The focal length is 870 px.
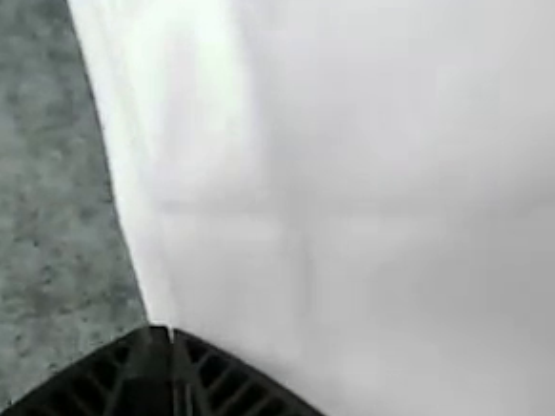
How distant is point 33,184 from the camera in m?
0.13

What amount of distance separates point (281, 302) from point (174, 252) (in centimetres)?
1.8

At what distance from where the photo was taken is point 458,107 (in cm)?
12.4

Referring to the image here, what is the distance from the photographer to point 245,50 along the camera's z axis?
120 mm

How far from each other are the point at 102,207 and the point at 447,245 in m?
0.05

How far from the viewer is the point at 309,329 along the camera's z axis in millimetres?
132

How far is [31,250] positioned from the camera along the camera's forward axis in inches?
5.10

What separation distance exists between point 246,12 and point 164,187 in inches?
1.09

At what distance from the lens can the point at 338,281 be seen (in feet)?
0.43

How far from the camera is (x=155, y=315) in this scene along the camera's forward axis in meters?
0.13

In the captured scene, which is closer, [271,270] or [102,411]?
[102,411]

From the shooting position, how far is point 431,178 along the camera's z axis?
0.13 meters

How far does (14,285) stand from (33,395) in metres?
0.03

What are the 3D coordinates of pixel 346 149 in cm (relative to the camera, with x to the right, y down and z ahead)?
(1.0, -0.8, 12.5)

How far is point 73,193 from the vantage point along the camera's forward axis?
0.13 metres

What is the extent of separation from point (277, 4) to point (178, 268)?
0.04 meters

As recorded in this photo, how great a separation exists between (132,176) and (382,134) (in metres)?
0.04

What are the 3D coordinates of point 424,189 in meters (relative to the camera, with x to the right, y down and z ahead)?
(0.021, -0.003, 0.127)

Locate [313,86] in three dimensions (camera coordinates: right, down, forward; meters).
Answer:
(0.005, -0.017, 0.122)
